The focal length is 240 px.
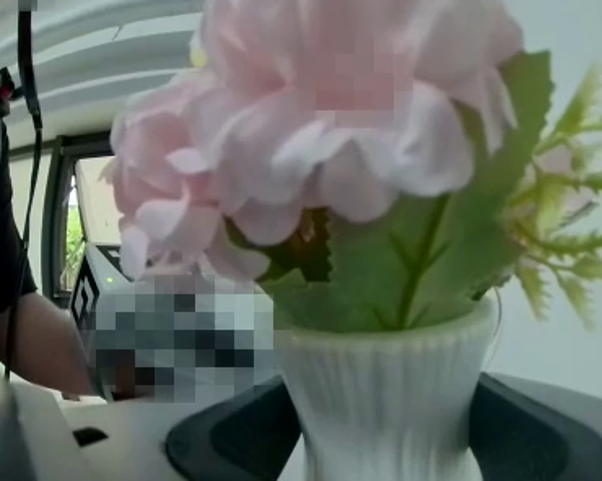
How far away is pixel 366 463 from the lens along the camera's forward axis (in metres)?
0.058

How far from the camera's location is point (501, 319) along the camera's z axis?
392mm

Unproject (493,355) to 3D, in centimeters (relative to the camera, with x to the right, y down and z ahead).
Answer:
(41.7, 26.3, 40.1)

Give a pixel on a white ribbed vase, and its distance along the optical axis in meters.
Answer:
(391, 449), 0.055 meters

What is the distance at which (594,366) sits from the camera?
0.171 metres

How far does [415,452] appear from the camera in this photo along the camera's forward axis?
0.176ft

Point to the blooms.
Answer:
[345, 75]

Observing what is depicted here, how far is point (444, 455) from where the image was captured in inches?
2.11

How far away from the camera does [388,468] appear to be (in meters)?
0.055

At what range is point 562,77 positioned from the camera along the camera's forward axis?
0.240 metres

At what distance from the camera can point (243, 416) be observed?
6.3 cm

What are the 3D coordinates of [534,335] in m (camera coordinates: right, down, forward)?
(0.433, 0.185, 0.308)
